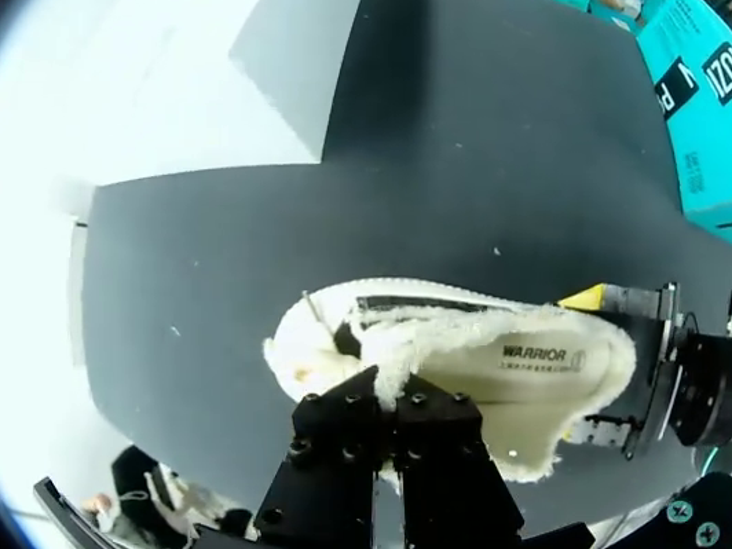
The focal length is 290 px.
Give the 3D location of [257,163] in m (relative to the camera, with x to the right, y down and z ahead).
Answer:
(-0.096, -0.096, 0.229)

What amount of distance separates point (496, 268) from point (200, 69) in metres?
0.227

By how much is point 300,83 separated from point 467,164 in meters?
0.139

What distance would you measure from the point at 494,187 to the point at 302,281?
0.554 ft

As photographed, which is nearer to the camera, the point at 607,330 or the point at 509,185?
the point at 607,330

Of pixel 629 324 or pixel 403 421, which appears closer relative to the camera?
pixel 403 421

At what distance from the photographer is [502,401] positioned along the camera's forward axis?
0.167 m

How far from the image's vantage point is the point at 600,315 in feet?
0.602

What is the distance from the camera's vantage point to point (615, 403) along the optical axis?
180 millimetres

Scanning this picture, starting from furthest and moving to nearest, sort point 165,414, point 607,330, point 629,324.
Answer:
point 165,414 → point 629,324 → point 607,330

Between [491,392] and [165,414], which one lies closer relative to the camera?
[491,392]

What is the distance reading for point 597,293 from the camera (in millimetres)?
159

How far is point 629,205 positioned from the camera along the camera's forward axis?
0.182 m

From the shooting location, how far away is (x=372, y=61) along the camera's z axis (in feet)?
0.729

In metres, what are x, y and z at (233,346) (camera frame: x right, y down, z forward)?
(-0.119, 0.064, 0.237)

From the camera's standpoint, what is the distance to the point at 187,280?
0.246m

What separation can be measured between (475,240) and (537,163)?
0.090 meters

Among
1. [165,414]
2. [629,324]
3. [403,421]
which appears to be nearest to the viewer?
[403,421]

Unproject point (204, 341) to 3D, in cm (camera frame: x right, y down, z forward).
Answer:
(-15.5, 6.5, 24.2)

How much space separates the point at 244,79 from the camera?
4.05 inches

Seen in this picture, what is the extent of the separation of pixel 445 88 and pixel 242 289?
249 mm

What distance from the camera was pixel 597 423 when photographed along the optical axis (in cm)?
14.2

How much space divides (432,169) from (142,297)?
329 millimetres
